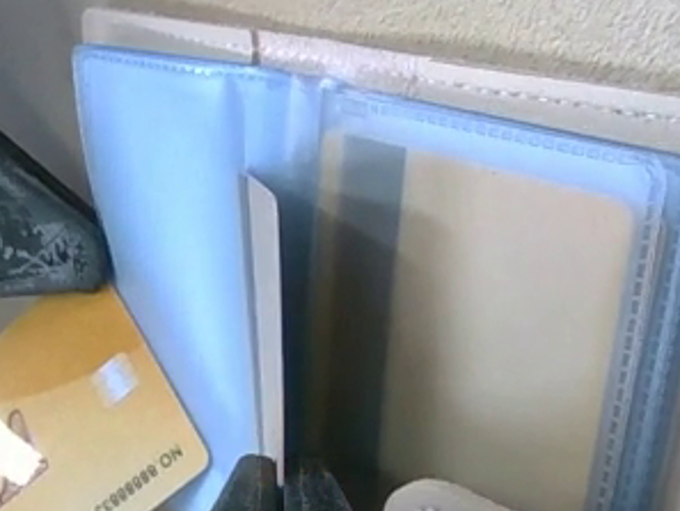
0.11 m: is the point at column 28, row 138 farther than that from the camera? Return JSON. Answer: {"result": true}
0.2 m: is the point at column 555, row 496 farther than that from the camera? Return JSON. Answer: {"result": false}
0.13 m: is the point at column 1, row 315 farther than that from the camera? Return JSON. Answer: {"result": true}
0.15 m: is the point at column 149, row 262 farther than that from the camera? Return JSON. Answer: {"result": true}
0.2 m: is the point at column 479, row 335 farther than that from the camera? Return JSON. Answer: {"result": false}
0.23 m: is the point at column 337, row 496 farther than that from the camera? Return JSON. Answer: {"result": false}
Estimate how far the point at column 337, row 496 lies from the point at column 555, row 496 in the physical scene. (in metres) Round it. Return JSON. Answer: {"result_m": 0.03}
